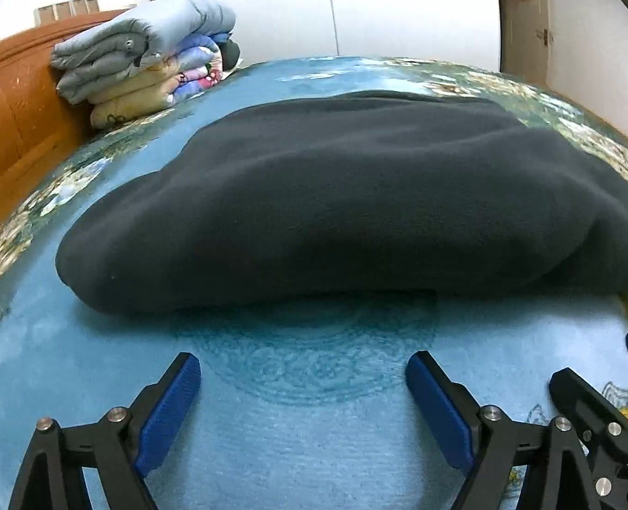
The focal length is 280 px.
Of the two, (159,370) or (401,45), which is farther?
(401,45)

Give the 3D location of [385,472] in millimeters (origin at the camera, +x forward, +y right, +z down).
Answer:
(79, 28, 79)

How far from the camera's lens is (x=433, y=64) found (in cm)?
92.0

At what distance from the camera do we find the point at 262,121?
0.205m

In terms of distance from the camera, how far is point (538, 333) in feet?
0.352

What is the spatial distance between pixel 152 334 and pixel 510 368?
0.187 m

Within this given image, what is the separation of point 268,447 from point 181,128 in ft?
1.916

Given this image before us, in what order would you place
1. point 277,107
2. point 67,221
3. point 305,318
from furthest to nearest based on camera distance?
point 67,221 → point 277,107 → point 305,318

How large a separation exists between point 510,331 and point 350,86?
1.947 feet

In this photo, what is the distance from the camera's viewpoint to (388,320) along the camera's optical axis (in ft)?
0.420

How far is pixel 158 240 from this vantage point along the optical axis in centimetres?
11.5

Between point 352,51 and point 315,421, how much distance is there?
1.792m

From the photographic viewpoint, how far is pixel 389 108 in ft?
0.629

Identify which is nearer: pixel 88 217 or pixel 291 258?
pixel 291 258

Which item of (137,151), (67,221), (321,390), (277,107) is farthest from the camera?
(137,151)

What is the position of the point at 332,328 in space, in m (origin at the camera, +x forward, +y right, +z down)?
(0.129, 0.009, 0.034)

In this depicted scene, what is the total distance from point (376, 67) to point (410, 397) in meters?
1.001

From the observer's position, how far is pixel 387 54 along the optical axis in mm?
1326

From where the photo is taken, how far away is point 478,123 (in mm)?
148

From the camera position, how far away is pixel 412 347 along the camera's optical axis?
0.382ft

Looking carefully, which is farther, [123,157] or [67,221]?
[123,157]

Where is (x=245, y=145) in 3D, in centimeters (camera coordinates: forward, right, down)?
(16.7, -4.3, -7.0)

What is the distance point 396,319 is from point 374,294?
0.060ft
